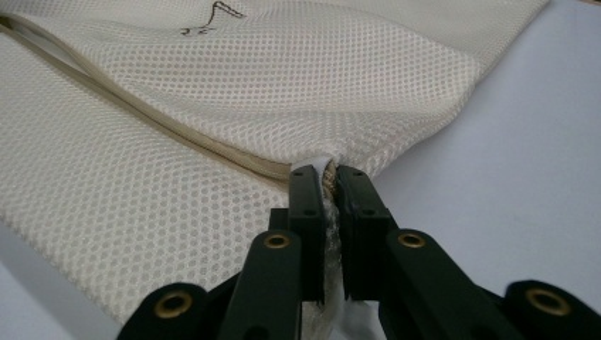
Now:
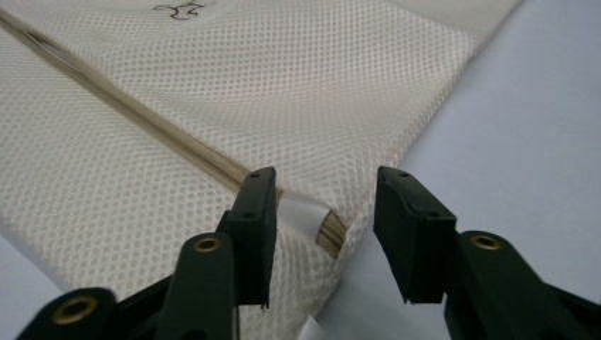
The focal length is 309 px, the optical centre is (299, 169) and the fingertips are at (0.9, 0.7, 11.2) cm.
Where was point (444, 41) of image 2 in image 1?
[450, 65]
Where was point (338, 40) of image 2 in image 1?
[345, 57]
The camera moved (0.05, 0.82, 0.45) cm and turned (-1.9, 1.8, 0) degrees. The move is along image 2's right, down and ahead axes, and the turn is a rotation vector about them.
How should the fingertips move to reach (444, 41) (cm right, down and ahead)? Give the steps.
Same point in image 1: (450, 65)
Lens distortion: small
Without the rotation = (450, 65) rotated by (1.9, -1.8, 0) degrees = (440, 55)
Parallax in y = 55 - 41 = 14 px
Pixels from centre = 55 - 169 = -114 px
Depth = (focal length * move down - pixels from centre * move ahead) / parallax = (309 * 0.82 - (-114) * 0.45) / 14 = (253.38 - (-51.3)) / 14 = 304.68 / 14 = 21.8 cm
Right of the camera = (x - centre x) * depth / focal length = (444 - 299) * 21.8 / 309 = 10.2 cm
Down from the camera = (y - centre y) * depth / focal length = (41 - 169) * 21.8 / 309 = -9.0 cm
Offset = (right, down, depth) - fingertips = (10.2, -9.0, 21.8) - (0.9, 0.7, 11.2) = (9.3, -9.7, 10.6) cm
Would the fingertips close on that exact spot? no
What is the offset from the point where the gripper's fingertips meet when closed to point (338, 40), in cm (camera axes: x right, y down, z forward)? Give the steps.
Same point in image 1: (345, 57)
Lens distortion: small
Without the rotation = (345, 57) rotated by (1.9, -1.8, 0) degrees = (336, 46)
Parallax in y = 46 - 40 = 6 px, too small to triangulate
Depth ≈ 21.7 cm
Right of the camera = (x - centre x) * depth / focal length = (338 - 299) * 21.7 / 309 = 2.7 cm
Down from the camera = (y - centre y) * depth / focal length = (40 - 169) * 21.7 / 309 = -9.1 cm
Offset = (right, down, depth) - fingertips = (2.7, -9.1, 21.7) - (0.9, 0.7, 11.2) = (1.8, -9.8, 10.5) cm
Would the fingertips close on that exact spot? no
